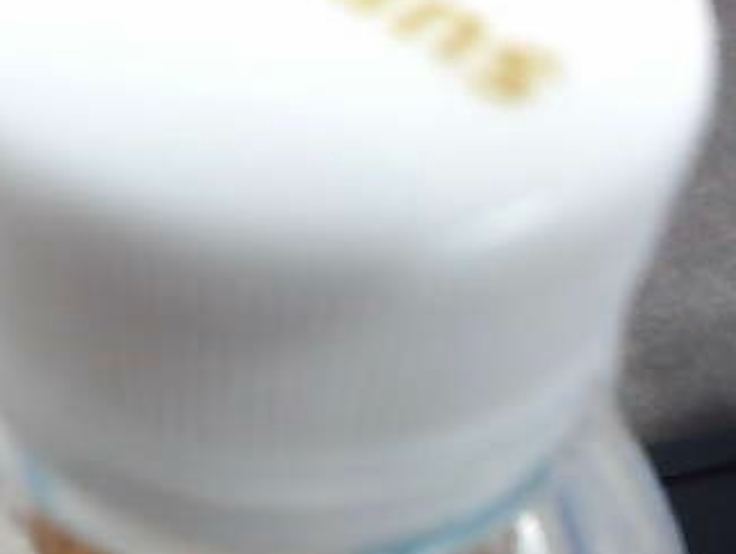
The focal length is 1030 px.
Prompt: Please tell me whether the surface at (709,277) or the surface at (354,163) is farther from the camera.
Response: the surface at (709,277)

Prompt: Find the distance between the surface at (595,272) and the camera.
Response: 331 mm

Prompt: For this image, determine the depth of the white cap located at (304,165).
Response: 264 mm

